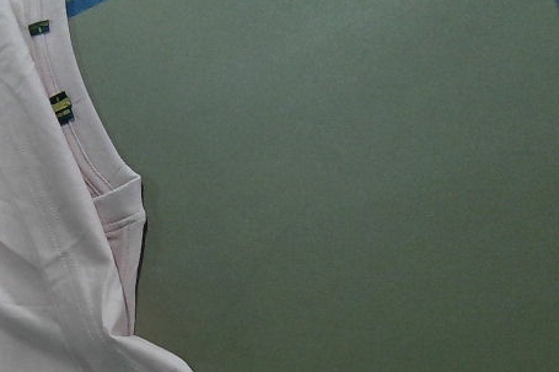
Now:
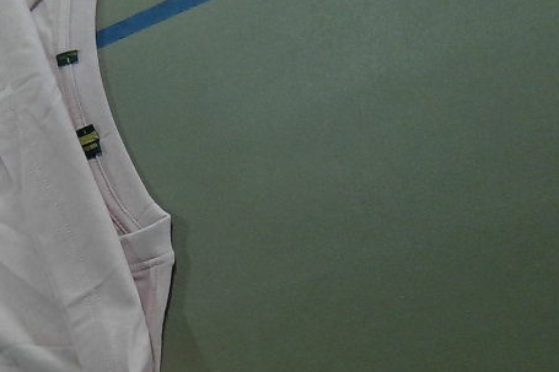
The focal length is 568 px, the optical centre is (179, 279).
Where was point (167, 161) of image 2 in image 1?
[136, 124]
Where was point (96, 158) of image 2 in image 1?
[69, 124]
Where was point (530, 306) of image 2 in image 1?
[479, 249]
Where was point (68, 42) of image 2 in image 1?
[39, 12]
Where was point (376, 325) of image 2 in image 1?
[336, 273]
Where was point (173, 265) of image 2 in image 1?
[145, 224]
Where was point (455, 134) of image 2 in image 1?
[407, 87]
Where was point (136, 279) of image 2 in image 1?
[110, 238]
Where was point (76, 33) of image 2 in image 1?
[47, 4]
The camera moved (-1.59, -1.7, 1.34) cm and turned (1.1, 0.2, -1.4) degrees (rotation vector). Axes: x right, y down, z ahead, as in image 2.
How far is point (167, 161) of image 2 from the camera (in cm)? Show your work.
In image 1: (136, 124)
Lens distortion: small
Corrected for the turn = (136, 124) rotated by (-1.1, -0.2, 1.4) degrees = (138, 135)
Shift in x = 138 - 167 = -29 px
Pixels from centre = 138 - 179 = -41 px
Depth = (focal length × move right - pixels from centre × move ahead) / shift = (568 × (-1.59) - (-41) × 1.34) / (-29) = (-903.12 - (-54.94)) / (-29) = -848.18 / (-29) = 29.2 cm
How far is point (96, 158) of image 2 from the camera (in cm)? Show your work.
In image 1: (69, 124)
Lens distortion: small
Corrected for the turn = (69, 124) rotated by (-1.1, -0.2, 1.4) degrees = (71, 133)
Shift in x = 71 - 96 = -25 px
Pixels from centre = 71 - 179 = -108 px
Depth = (focal length × move right - pixels from centre × move ahead) / shift = (568 × (-1.59) - (-108) × 1.34) / (-25) = (-903.12 - (-144.72)) / (-25) = -758.4 / (-25) = 30.3 cm
